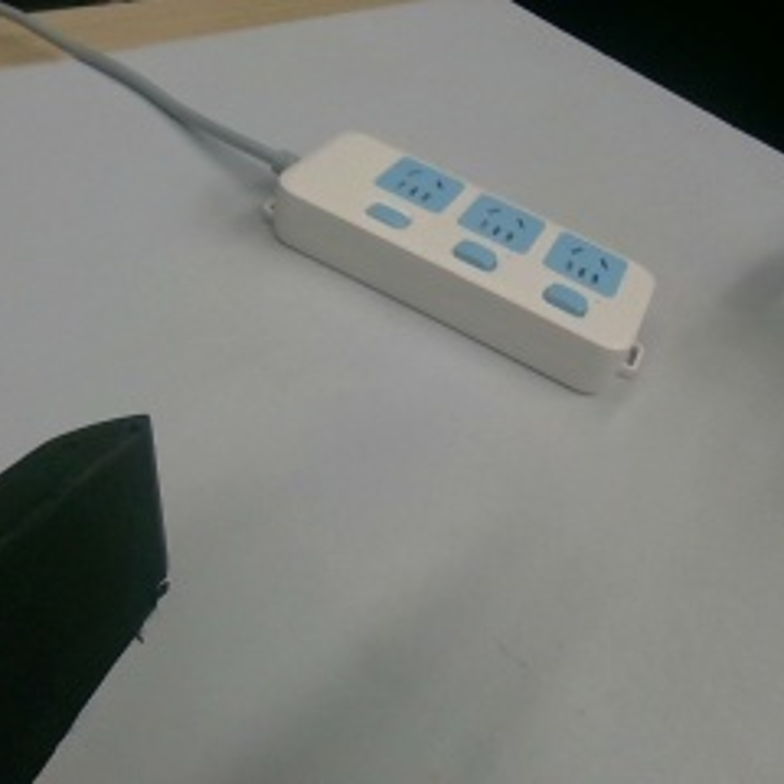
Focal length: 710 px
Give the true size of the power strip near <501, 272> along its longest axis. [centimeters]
16.6
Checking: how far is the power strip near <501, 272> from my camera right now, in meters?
0.296
